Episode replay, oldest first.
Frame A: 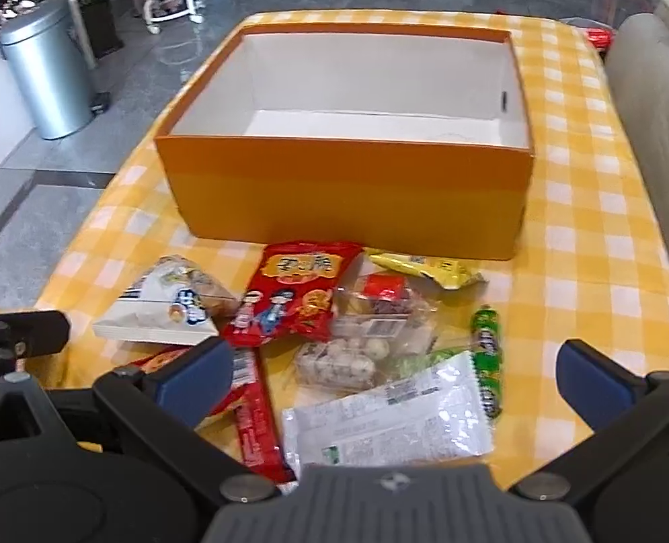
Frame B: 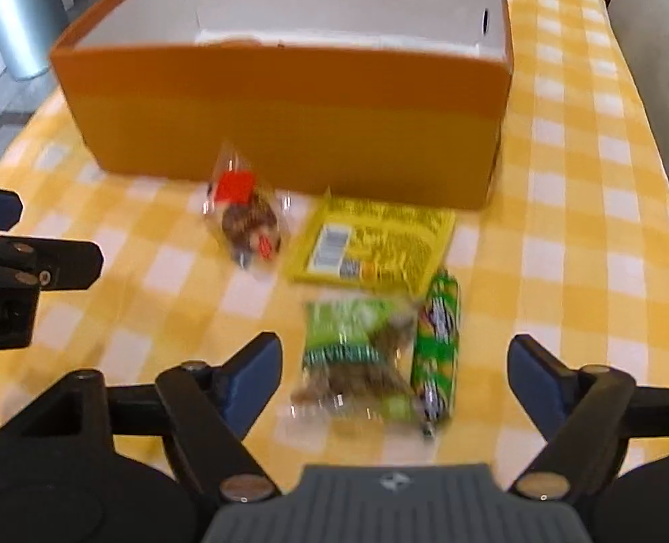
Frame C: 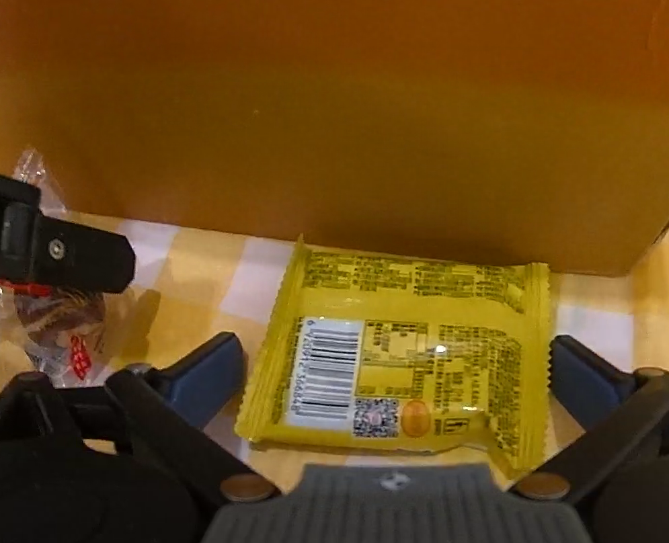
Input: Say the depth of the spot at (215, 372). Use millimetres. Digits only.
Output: 124
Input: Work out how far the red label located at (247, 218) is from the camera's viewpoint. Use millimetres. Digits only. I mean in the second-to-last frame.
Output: 288
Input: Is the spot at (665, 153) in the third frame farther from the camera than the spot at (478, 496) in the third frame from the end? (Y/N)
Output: Y
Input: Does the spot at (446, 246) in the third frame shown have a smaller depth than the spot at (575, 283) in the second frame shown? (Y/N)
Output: Y
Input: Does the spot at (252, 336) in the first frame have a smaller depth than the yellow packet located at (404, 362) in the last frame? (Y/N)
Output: N
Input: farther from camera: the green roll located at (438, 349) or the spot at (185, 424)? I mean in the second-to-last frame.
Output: green roll located at (438, 349)
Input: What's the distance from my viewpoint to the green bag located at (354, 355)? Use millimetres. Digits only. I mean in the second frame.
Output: 232
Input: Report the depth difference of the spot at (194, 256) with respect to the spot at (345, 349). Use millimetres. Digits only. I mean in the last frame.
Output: 36
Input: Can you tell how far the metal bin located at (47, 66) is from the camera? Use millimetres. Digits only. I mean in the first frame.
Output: 1226
